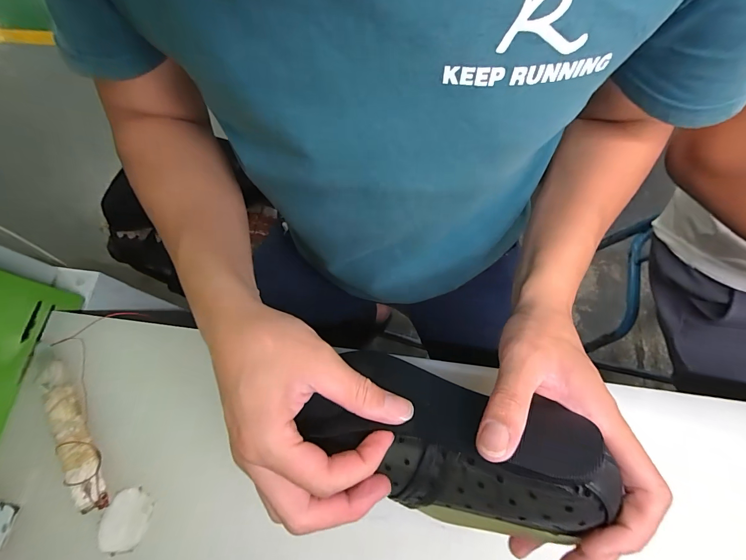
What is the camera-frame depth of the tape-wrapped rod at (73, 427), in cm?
32.0
